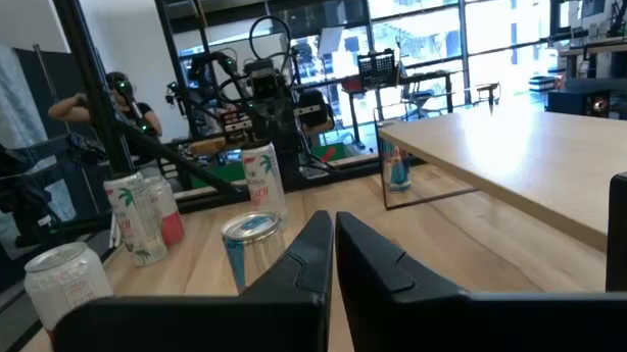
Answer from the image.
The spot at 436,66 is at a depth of 438.1 cm.
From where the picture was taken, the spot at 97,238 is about 69.8 cm away.
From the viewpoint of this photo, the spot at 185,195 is 81.6 cm away.
